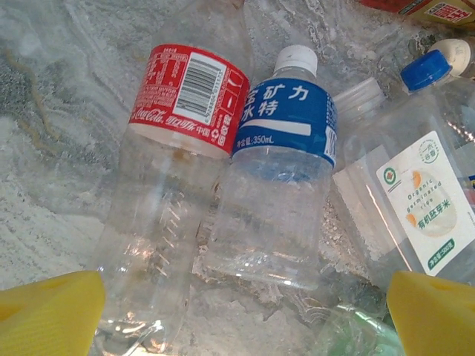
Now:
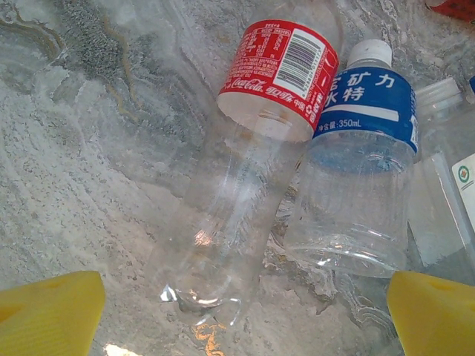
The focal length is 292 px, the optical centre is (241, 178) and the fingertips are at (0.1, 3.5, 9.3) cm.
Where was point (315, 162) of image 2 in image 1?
[233, 179]
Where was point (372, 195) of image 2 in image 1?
[285, 212]
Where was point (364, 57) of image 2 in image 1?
[286, 65]
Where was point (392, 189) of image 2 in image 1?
[306, 204]
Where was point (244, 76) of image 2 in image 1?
[145, 106]
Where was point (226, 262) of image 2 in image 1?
[150, 288]
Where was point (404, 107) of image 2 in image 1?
[317, 119]
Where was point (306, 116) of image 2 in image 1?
[212, 141]
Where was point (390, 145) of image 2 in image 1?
[302, 160]
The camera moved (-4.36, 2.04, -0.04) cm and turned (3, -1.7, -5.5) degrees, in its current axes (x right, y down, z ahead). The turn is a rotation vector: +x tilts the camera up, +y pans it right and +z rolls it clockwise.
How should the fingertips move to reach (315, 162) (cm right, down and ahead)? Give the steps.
Same point in image 1: (233, 179)
Lens distortion: small
With the camera's turn undone = (233, 179) rotated by (-3, 1.7, 5.5) degrees = (241, 194)
Shift in x = 241 - 315 = -74 px
Pixels from centre = 241 - 241 = 0 px
Depth = (focal length * move right - pixels from centre * move ahead) / shift = (292 * (-4.36) - 0 * (-0.04)) / (-74) = (-1273.12 - 0) / (-74) = -1273.12 / (-74) = 17.2 cm
Right of the camera = (x - centre x) * depth / focal length = (315 - 241) * 17.2 / 292 = 4.4 cm
Down from the camera = (y - centre y) * depth / focal length = (162 - 178) * 17.2 / 292 = -0.9 cm
Offset = (right, down, depth) - fingertips = (4.4, -0.9, 17.2) - (0.1, 3.5, 9.3) = (4.3, -4.4, 7.9) cm
Between the fingers? no
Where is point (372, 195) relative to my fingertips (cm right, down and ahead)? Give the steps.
Same point in image 1: (285, 212)
Lens distortion: small
With the camera's turn undone = (285, 212) rotated by (-3, 1.7, 5.5) degrees = (290, 232)
Shift in x = 290 - 372 = -82 px
Pixels from centre = 290 - 241 = 49 px
Depth = (focal length * move right - pixels from centre * move ahead) / shift = (292 * (-4.36) - 49 * (-0.04)) / (-82) = (-1273.12 - (-1.96)) / (-82) = -1271.16 / (-82) = 15.5 cm
Right of the camera = (x - centre x) * depth / focal length = (372 - 241) * 15.5 / 292 = 7.0 cm
Down from the camera = (y - centre y) * depth / focal length = (195 - 178) * 15.5 / 292 = 0.9 cm
Offset = (right, down, depth) - fingertips = (7.0, 0.9, 15.5) - (0.1, 3.5, 9.3) = (6.9, -2.6, 6.2) cm
Between the fingers? no
